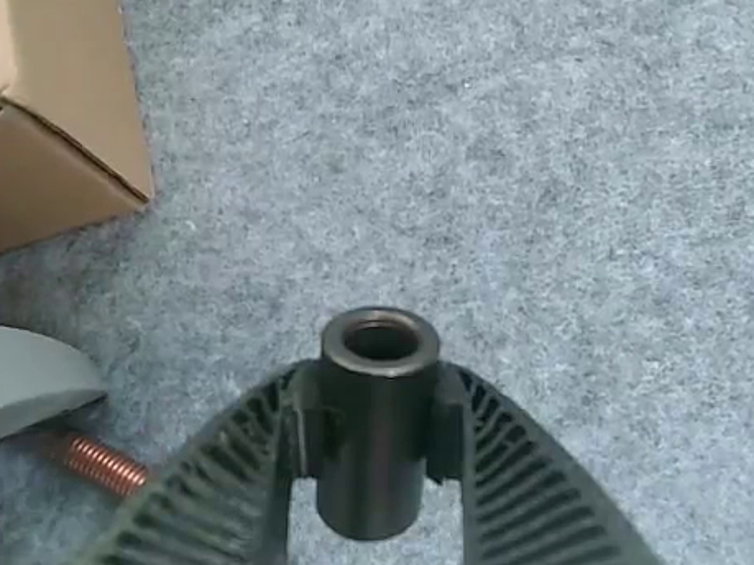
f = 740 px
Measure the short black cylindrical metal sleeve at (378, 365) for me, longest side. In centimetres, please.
4.0
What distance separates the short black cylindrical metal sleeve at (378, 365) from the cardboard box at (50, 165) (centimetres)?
10.2
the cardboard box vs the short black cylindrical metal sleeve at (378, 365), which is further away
cardboard box
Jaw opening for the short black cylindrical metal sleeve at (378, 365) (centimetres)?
1.7
